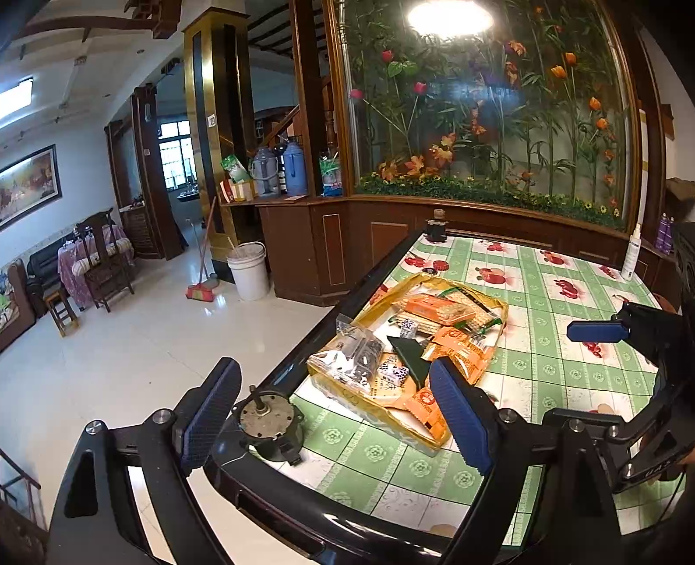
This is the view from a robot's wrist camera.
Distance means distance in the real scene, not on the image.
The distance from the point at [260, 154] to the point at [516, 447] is 1.86 m.
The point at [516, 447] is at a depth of 0.06 m.
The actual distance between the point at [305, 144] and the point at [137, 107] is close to 2.83 m.
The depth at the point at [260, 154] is 1.57 m.
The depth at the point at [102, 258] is 1.90 m.
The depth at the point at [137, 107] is 2.09 m.
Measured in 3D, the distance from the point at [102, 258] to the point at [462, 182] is 3.20 m.
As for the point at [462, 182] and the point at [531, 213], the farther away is the point at [462, 182].
